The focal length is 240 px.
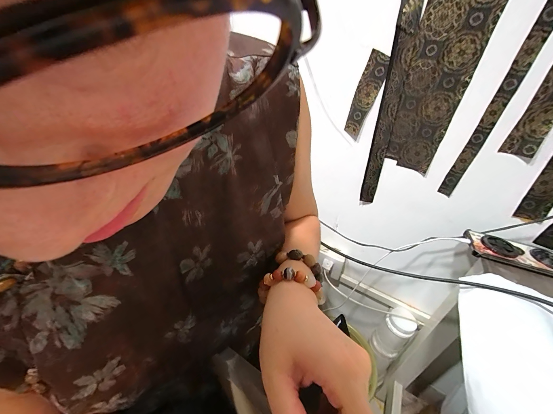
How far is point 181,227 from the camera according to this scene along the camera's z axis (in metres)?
0.20

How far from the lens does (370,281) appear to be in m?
0.74

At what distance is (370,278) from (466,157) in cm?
42.1

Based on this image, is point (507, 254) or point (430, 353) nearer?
point (507, 254)

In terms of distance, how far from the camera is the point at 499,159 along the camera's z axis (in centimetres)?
45.7

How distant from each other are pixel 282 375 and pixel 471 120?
56.0 centimetres

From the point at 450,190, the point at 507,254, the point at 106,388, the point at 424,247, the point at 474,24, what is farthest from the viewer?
the point at 424,247

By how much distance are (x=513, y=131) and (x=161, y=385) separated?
0.67m

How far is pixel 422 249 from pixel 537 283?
209mm

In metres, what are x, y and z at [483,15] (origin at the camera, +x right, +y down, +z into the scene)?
(0.341, -0.316, 0.391)

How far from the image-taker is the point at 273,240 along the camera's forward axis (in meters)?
0.27

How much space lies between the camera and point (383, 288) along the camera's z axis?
28.72 inches

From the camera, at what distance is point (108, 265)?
0.563 feet

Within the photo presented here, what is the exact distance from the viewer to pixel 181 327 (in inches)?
8.36

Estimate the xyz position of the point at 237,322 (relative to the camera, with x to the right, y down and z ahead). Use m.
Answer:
(-0.046, 0.137, 0.282)

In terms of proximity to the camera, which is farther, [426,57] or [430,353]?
[430,353]

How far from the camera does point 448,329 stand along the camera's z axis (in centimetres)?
57.2

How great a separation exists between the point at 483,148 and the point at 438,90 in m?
0.14

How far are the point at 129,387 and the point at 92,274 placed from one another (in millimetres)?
119

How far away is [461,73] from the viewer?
43.1 cm

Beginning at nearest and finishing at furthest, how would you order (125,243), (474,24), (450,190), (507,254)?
(125,243)
(474,24)
(507,254)
(450,190)

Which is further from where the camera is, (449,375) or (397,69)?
(449,375)

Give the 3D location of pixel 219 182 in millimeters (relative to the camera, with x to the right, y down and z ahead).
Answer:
(-51, -22, 210)
